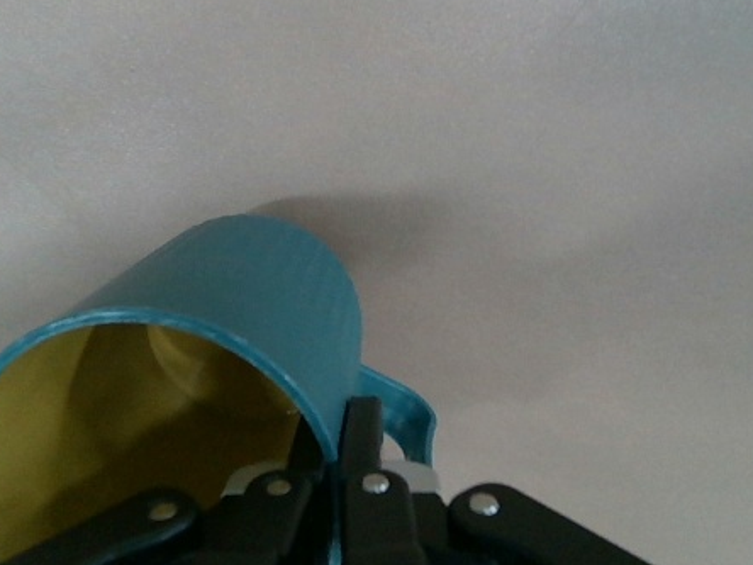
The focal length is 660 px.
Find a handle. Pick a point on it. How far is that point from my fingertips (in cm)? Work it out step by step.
Where the fingertips would meet: at (342, 431), depth: about 16.4 cm
Handle: at (409, 419), depth: about 20.1 cm
Forward = object depth - fingertip depth = 20.1 - 16.4 = 3.7 cm
Right of the fingertips: about 1.8 cm
Down from the fingertips: about 1.0 cm
Total distance = sqrt(forward^2 + right^2 + down^2) = sqrt(3.7^2 + 1.8^2 + 1.0^2) = 4.2 cm
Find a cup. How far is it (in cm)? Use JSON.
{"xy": [138, 423], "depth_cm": 19.6}
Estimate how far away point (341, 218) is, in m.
0.237
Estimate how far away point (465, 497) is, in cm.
11.1
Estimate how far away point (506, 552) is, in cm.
9.9
